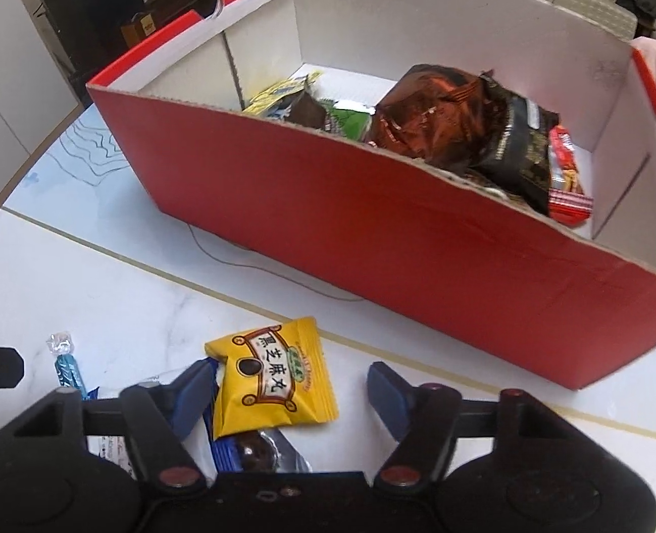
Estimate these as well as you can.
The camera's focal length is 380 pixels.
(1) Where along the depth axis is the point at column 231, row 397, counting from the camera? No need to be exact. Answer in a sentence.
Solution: The z-distance from the camera to the point at column 231, row 397 is 146 millimeters.
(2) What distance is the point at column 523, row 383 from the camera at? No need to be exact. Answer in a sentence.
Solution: The camera depth at the point at column 523, row 383 is 168 millimeters.
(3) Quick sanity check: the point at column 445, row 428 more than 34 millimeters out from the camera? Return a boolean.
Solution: true
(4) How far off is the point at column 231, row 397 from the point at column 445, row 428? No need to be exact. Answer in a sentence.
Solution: The point at column 445, row 428 and the point at column 231, row 397 sit about 100 millimeters from each other.
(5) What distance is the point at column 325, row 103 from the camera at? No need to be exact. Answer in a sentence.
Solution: From where the picture was taken, the point at column 325, row 103 is about 253 millimeters away.
